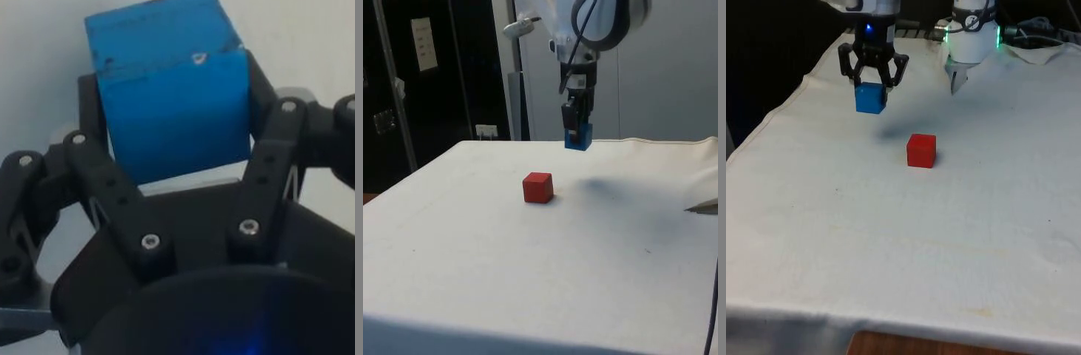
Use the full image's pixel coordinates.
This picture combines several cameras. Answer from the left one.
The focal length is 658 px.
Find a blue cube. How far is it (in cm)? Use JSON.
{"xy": [173, 95], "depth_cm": 20.4}
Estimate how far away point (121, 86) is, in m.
0.20
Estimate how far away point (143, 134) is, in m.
0.21
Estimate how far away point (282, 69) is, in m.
0.37
